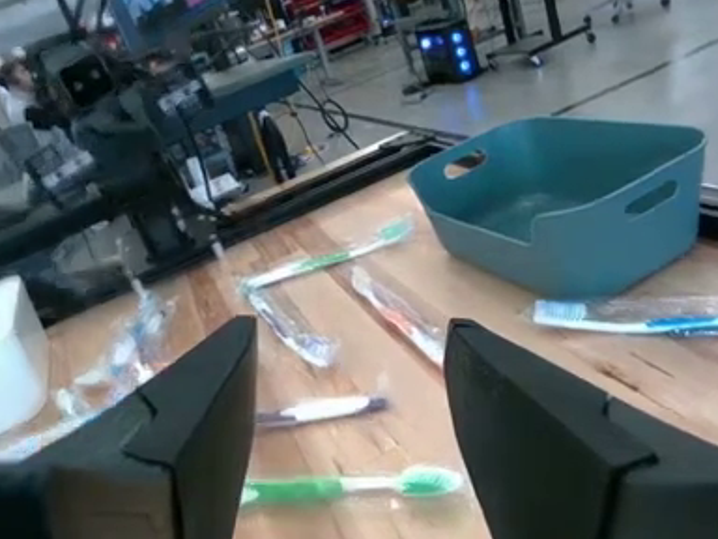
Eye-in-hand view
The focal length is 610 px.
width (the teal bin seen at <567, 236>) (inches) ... 8
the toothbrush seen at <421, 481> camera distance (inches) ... 12
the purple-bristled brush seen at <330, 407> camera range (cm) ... 40
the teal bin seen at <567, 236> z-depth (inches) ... 15
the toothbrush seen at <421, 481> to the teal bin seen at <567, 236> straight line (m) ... 0.17
